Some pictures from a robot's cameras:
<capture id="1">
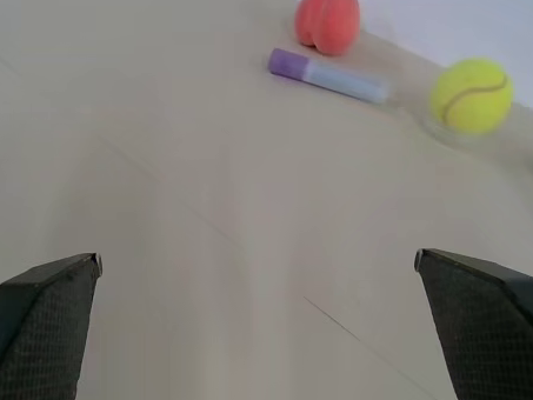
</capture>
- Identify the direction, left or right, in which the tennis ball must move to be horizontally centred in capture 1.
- left
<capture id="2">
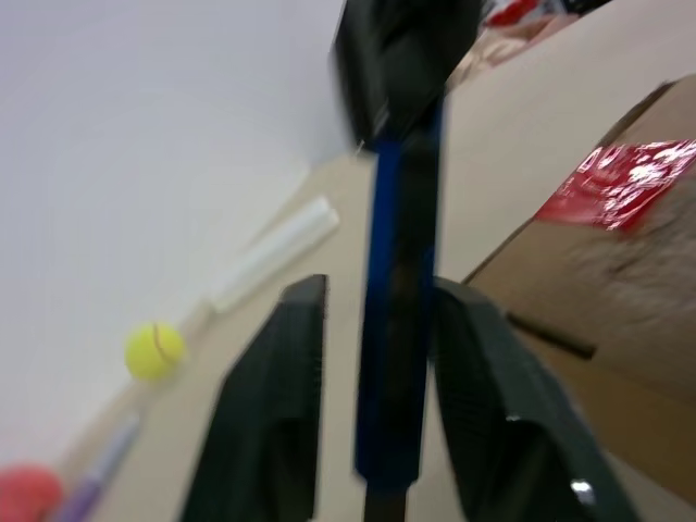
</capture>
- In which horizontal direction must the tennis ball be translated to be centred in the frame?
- right
